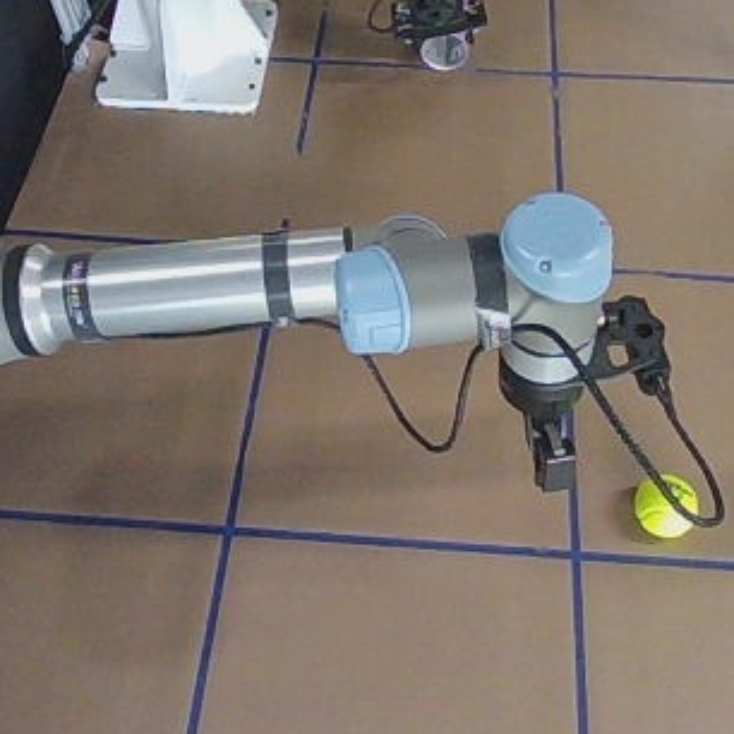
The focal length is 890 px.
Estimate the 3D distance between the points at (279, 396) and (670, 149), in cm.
71.2
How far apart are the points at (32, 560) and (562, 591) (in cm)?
59.7
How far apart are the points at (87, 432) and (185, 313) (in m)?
0.444
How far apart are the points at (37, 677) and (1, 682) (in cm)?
3.7
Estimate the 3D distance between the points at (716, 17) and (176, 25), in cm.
92.1
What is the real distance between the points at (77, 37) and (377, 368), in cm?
76.5
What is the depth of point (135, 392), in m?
1.123
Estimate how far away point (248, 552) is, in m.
1.007
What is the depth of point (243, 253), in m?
0.731
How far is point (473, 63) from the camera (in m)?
1.466
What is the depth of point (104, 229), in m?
1.271
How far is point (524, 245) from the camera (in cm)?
58.8
